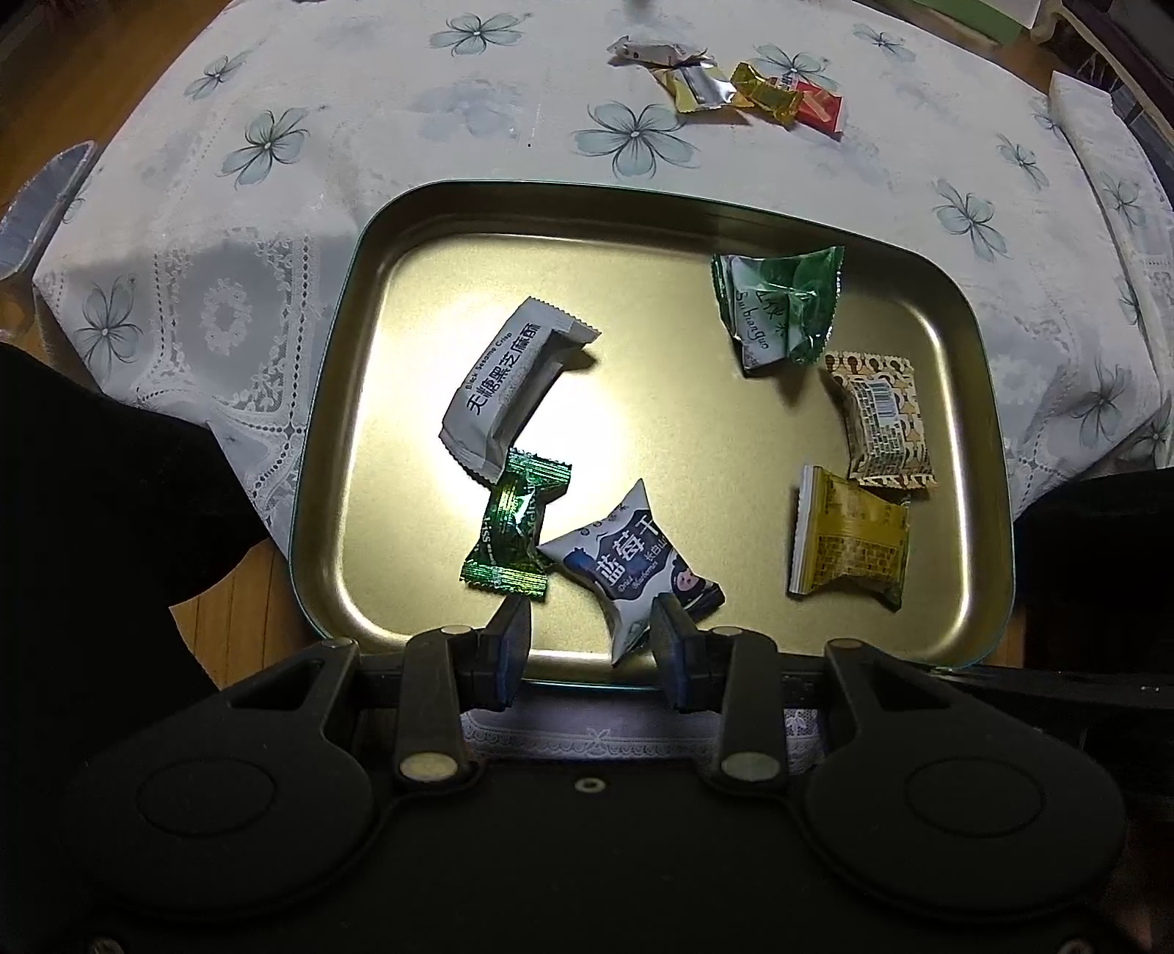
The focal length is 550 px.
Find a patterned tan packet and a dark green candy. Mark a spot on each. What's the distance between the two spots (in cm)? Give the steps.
Patterned tan packet: at (880, 418), depth ≈ 22.4 cm
Dark green candy: at (509, 531), depth ≈ 20.5 cm
Offset in the image plane ≈ 17.0 cm
Depth offset = 22.4 - 20.5 = 1.9 cm
Total distance = √(offset in the image plane² + depth offset²) = √(17.0² + 1.9²) = 17.1 cm
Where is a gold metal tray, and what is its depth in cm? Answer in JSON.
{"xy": [366, 410], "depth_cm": 22.6}
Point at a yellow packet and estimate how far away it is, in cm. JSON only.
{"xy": [847, 539], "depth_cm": 20.6}
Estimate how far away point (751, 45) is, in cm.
33.0
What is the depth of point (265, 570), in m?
0.555
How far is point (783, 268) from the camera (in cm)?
23.1
